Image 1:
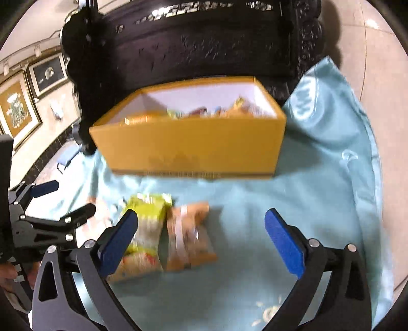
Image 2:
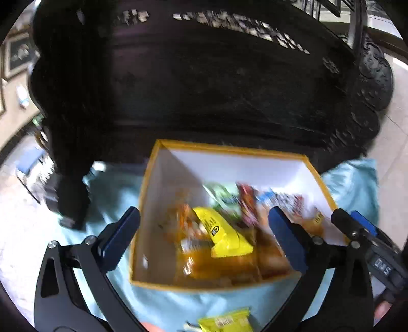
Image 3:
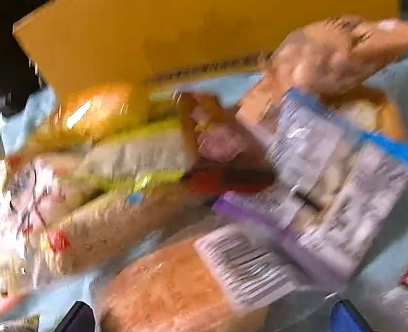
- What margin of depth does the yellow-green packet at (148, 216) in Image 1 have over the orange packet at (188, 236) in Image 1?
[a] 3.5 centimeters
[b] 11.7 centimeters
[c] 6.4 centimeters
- [a]
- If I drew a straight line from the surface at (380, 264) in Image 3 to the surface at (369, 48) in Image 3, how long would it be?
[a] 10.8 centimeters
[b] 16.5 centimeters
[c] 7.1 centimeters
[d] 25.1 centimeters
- [a]
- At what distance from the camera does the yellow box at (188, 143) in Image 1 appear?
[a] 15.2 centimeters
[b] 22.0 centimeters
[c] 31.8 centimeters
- [b]
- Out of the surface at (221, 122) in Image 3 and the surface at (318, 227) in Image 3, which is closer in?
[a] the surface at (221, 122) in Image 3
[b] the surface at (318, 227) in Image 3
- [b]
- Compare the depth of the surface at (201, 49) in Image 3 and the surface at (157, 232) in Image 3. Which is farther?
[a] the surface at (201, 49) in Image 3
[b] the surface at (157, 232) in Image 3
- [a]
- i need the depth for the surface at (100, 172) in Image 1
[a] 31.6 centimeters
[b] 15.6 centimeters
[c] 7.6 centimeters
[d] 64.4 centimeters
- [a]
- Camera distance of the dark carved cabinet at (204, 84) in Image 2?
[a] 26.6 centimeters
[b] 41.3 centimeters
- [a]
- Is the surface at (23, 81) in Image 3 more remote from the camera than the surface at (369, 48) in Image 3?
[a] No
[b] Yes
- [b]
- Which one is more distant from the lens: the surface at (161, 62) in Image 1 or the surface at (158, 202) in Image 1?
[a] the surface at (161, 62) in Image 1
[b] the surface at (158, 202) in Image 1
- [a]
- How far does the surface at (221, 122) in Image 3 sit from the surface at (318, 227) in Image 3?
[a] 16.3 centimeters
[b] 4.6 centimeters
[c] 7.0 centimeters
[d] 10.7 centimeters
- [c]
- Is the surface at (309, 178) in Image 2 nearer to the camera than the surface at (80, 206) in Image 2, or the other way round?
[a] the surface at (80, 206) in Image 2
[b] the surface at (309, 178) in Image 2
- [a]
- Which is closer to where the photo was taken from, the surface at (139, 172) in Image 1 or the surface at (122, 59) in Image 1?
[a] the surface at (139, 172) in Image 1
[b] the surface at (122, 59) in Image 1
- [a]
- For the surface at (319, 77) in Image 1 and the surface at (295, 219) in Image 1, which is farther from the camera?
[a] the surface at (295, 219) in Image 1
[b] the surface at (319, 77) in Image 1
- [b]
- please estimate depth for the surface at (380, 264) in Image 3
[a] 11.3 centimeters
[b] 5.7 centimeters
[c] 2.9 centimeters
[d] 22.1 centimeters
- [a]
